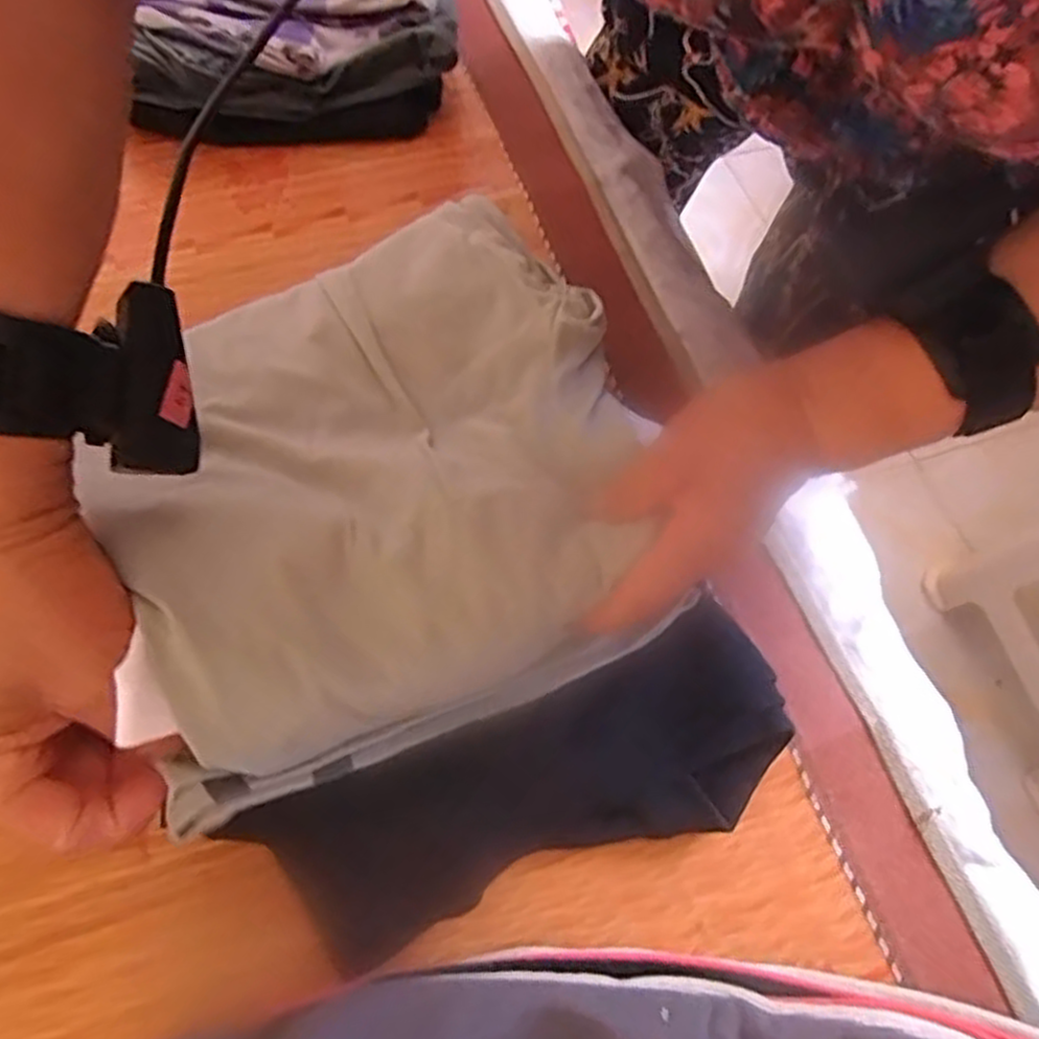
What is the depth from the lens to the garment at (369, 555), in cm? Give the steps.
Opposite edges: (121, 661), (654, 428)
Physical size across the line of sight ≈ 25.5 cm
Apparent size = √((654 - 121)² + (661 - 428)²) = 582 px
Focal length ≈ 770 px
Depth = focal length × physical size / apparent size = 770 × 25.5 / 582 = 33.7 cm
